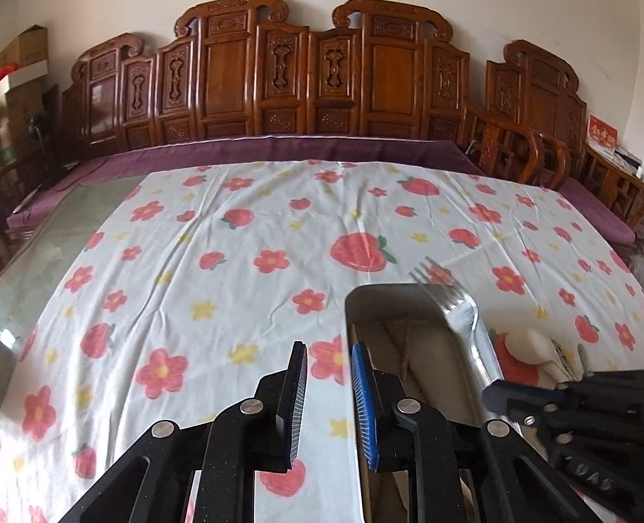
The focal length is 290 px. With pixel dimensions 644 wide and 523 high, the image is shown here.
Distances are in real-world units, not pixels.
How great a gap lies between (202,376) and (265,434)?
20.0 centimetres

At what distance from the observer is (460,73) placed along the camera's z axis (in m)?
1.000

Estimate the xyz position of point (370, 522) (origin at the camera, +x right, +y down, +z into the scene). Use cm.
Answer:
(3.3, 18.2, 14.3)

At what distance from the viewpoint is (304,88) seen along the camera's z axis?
3.499ft

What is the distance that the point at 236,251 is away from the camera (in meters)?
0.376

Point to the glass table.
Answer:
(45, 258)

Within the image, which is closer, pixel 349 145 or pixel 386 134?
pixel 349 145

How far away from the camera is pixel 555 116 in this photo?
1015mm

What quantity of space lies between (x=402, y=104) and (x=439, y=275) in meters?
1.027

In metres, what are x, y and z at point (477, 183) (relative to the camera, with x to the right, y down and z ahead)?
(0.347, -0.179, 0.580)

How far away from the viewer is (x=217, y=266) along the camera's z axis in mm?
353

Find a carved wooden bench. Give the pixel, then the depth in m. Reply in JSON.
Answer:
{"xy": [283, 77], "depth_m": 1.046}

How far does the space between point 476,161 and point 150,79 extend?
4.876 ft

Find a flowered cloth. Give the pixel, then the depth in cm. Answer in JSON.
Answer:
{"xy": [236, 263], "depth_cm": 35.8}

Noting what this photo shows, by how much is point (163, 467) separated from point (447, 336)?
281 millimetres

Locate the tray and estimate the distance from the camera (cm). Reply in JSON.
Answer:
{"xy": [355, 306], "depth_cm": 26.2}

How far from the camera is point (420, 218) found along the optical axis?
1.473 ft

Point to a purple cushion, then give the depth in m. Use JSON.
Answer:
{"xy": [283, 149], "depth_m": 0.995}

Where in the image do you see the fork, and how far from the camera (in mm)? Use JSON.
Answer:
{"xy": [460, 316], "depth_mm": 258}

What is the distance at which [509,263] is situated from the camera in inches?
14.70

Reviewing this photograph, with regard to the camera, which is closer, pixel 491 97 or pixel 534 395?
pixel 534 395

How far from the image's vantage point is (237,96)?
1079 millimetres

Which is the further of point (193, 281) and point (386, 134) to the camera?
point (386, 134)
